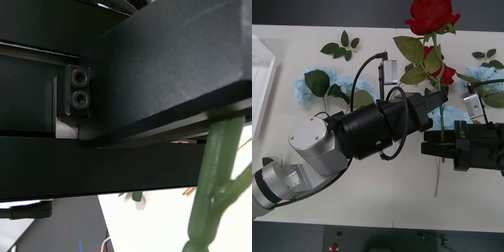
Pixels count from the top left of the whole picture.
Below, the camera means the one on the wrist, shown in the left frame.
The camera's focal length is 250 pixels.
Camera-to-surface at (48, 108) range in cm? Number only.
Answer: 8.5
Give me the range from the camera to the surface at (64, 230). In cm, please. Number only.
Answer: 223.9
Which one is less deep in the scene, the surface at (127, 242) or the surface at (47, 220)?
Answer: surface at (127, 242)
